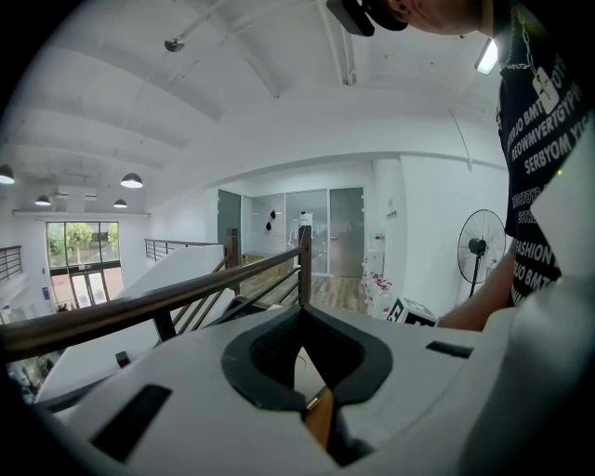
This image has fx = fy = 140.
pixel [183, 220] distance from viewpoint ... 3.265 metres
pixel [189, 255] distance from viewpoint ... 1.789 metres
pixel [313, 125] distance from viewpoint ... 1.769 metres
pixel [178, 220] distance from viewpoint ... 3.360 metres
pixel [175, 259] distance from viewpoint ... 1.572 metres
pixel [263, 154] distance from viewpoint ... 2.060 metres
